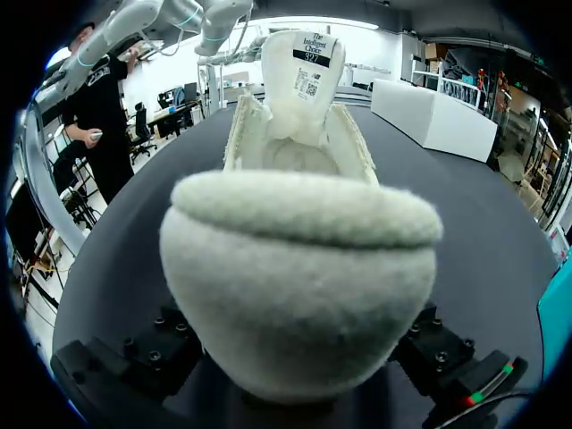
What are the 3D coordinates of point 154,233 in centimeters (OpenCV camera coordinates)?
(-17.4, 1.6, 17.5)

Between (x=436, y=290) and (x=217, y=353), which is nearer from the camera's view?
(x=217, y=353)

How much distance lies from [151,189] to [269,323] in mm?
331

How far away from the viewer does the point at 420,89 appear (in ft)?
0.964

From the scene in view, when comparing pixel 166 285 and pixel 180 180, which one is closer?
pixel 166 285

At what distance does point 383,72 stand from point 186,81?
4187 mm

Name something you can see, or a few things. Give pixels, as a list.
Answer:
- tongue (303,62)

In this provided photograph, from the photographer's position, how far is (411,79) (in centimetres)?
288.1

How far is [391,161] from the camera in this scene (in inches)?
11.25

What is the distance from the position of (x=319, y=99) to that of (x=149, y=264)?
0.219 metres

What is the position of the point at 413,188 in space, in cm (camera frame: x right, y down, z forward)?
(16.1, -4.5, 22.8)

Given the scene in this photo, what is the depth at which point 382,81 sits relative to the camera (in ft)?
1.507

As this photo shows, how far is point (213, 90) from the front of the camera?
1.474 m

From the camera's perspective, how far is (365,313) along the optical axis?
4.0 centimetres

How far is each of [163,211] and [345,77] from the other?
153.68 inches

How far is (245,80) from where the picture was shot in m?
3.209

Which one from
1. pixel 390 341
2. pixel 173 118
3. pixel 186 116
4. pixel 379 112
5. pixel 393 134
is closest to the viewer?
pixel 390 341

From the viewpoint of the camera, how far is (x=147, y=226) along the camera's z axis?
18.3cm
